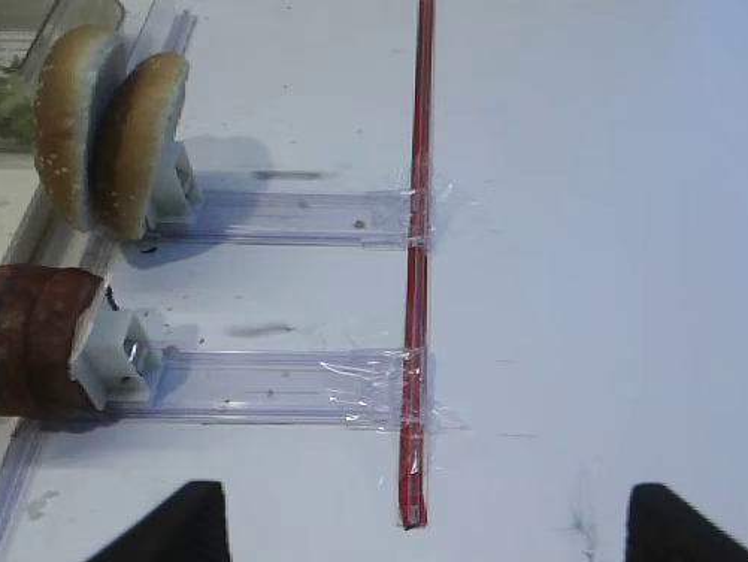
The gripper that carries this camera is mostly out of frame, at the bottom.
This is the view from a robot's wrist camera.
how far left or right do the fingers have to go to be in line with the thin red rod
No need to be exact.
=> 2 millimeters left
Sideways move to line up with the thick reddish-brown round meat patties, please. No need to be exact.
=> 155 millimeters left
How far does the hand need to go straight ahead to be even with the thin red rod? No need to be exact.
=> Approximately 296 millimeters
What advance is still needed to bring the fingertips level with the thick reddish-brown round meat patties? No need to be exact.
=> Approximately 164 millimeters
